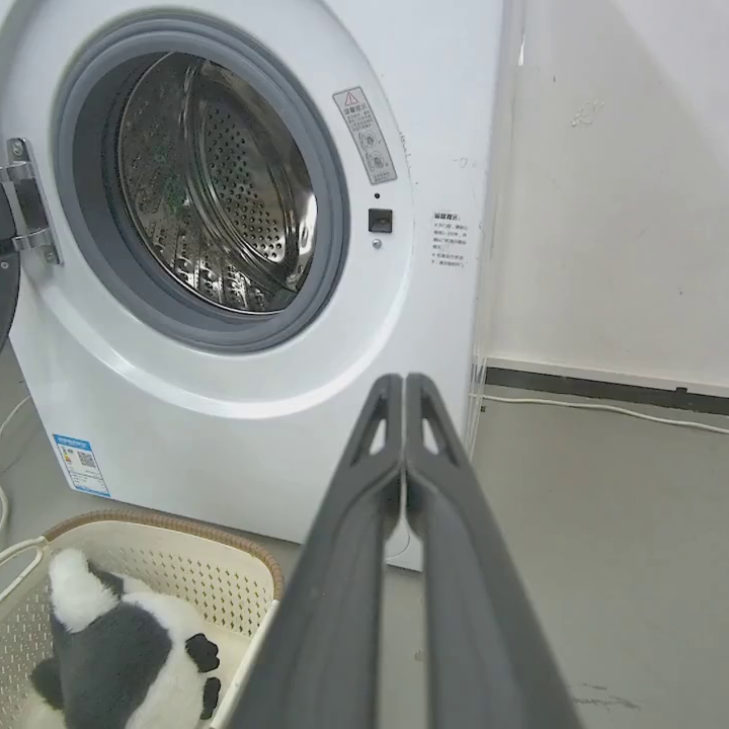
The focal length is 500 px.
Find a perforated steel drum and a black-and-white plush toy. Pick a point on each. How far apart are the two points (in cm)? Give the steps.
Perforated steel drum: pixel (217, 188), depth ~ 79.2 cm
Black-and-white plush toy: pixel (123, 679), depth ~ 44.3 cm
Difference in the image plane ~ 56.7 cm
Depth difference = 79.2 - 44.3 = 34.9 cm
Total distance = sqrt(difference in the image plane**2 + depth difference**2) = sqrt(56.7**2 + 34.9**2) = 66.6 cm
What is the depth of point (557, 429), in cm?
98.0
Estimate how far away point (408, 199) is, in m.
0.440
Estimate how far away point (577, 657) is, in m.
0.588
